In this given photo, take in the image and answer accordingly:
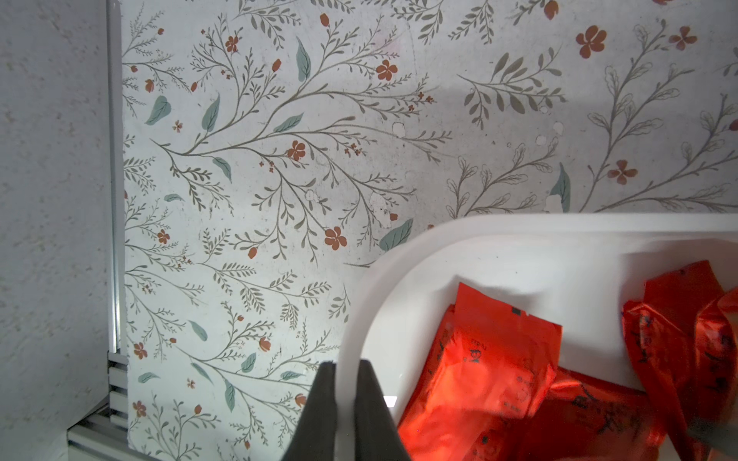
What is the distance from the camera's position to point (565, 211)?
17.2 centimetres

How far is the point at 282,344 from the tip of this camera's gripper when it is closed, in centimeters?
16.3

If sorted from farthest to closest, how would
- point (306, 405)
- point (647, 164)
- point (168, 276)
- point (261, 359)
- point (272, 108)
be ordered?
1. point (168, 276)
2. point (261, 359)
3. point (272, 108)
4. point (647, 164)
5. point (306, 405)

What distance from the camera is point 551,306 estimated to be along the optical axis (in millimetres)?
136

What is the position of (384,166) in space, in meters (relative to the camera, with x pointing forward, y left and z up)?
(0.202, -0.025, 0.045)

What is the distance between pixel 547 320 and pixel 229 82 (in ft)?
0.94

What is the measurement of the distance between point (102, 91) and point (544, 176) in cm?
45.6

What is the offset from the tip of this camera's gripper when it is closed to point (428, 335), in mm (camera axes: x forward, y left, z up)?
(31, -37, 1)

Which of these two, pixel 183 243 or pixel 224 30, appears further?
pixel 183 243

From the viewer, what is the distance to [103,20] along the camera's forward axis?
29.4 cm

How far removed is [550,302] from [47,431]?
1.679ft

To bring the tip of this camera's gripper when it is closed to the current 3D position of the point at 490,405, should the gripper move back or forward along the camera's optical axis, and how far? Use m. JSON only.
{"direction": "forward", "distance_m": 0.026}

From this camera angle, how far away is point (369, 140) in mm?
204

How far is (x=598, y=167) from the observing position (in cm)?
16.6

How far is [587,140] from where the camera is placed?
167 millimetres

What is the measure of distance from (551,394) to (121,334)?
1.382 feet

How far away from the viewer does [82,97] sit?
0.949 feet

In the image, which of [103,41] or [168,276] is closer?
[168,276]

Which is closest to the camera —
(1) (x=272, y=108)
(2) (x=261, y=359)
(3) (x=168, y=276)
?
(1) (x=272, y=108)

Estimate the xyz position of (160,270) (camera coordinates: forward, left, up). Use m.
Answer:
(0.270, 0.200, -0.041)

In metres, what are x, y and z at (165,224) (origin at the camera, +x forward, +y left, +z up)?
(0.264, 0.190, 0.004)

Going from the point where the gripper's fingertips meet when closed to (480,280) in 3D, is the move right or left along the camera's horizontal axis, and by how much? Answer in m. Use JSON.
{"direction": "right", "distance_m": 0.062}

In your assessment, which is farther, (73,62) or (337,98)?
(73,62)

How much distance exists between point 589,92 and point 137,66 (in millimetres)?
386

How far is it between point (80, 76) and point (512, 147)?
43.8 cm

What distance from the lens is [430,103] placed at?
190mm

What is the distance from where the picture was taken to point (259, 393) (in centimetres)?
24.8
